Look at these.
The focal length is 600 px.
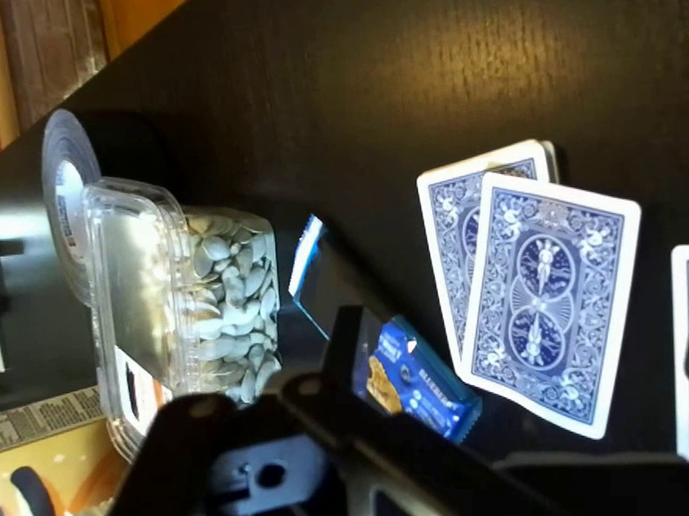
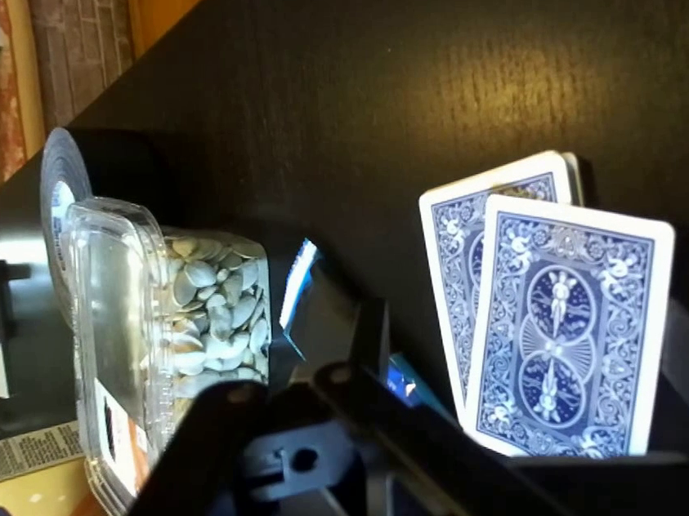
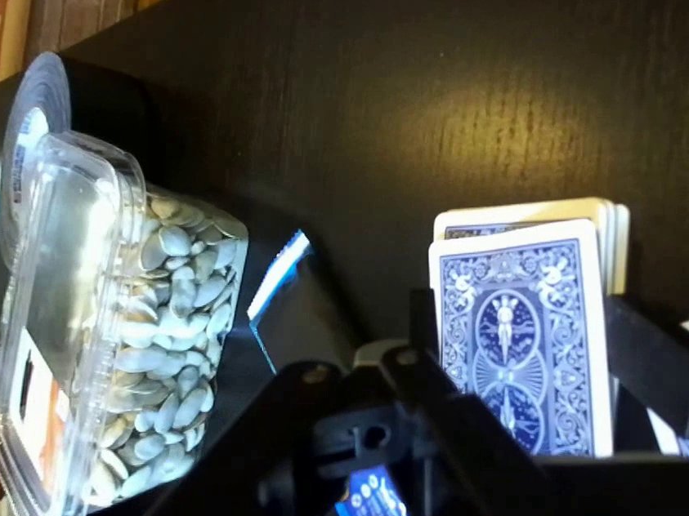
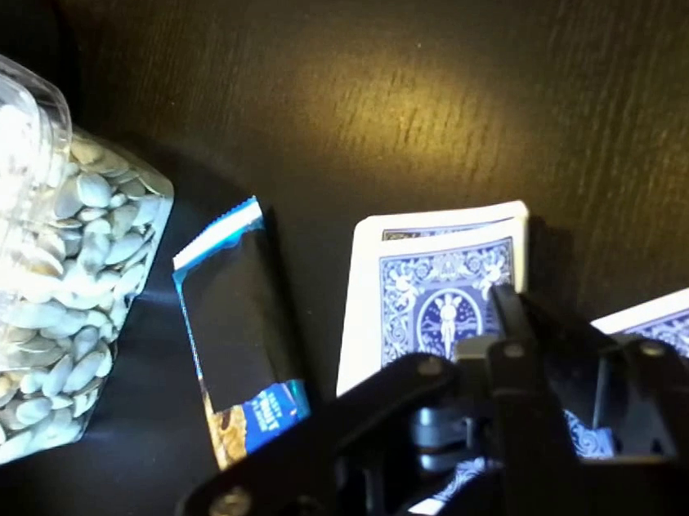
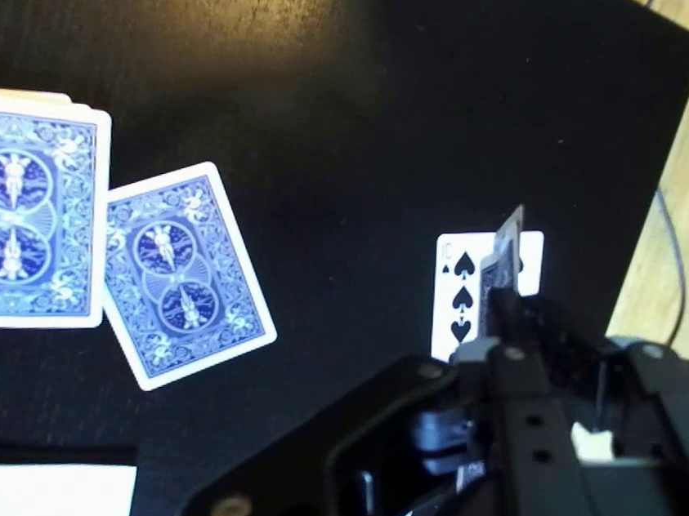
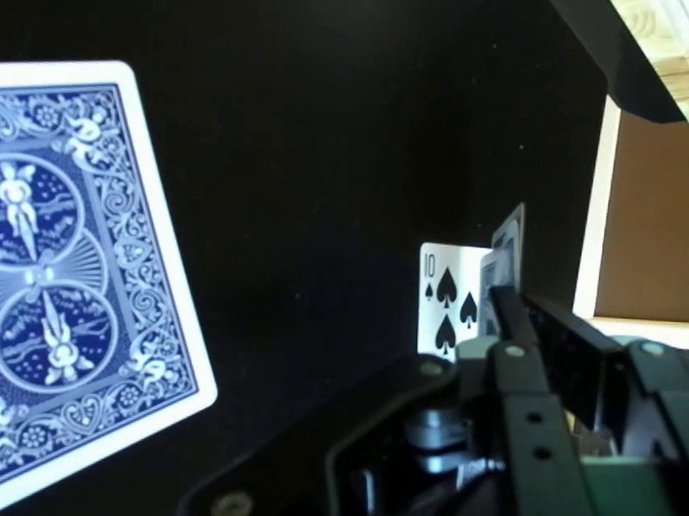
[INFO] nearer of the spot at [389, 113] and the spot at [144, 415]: the spot at [144, 415]
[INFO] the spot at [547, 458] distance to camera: 85 millimeters
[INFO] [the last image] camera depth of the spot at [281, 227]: 182 millimeters
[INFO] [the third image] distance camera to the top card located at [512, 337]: 181 millimeters
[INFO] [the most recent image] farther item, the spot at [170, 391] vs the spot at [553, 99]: the spot at [553, 99]
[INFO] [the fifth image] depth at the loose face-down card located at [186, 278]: 278 millimeters
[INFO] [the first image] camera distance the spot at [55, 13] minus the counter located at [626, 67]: 2260 millimeters
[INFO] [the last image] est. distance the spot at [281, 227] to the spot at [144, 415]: 63 millimeters
